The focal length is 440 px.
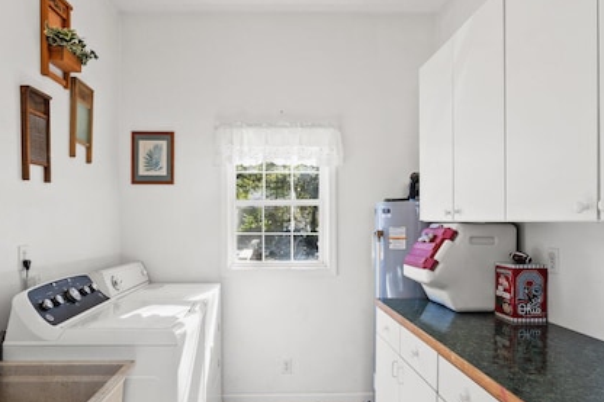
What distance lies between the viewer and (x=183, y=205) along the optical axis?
326cm

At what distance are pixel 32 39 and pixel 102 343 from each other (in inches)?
57.6

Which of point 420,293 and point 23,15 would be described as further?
point 420,293

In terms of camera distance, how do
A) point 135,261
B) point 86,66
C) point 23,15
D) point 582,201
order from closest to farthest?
1. point 582,201
2. point 23,15
3. point 86,66
4. point 135,261

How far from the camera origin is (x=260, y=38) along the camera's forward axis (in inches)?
131

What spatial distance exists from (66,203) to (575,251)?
2524mm

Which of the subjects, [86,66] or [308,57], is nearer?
[86,66]

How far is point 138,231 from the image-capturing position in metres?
3.22

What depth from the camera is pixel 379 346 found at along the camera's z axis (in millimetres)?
2588

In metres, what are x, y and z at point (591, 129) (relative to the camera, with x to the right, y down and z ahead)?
(0.84, -0.21, 1.35)

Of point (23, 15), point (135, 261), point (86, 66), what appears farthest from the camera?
point (135, 261)

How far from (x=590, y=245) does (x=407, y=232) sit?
46.6 inches

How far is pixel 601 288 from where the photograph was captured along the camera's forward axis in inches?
71.0

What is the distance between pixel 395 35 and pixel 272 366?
105 inches

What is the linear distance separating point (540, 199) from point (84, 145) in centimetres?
241

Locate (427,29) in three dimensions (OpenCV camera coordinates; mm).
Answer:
(946, -1302, 3434)

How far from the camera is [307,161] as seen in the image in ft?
11.0

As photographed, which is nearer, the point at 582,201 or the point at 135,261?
the point at 582,201

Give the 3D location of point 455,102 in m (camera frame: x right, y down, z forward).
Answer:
(0.75, -0.49, 2.24)

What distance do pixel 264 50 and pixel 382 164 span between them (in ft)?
4.08

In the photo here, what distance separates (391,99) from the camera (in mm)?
3400

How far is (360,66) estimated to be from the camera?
3385mm

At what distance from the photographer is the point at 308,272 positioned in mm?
3311
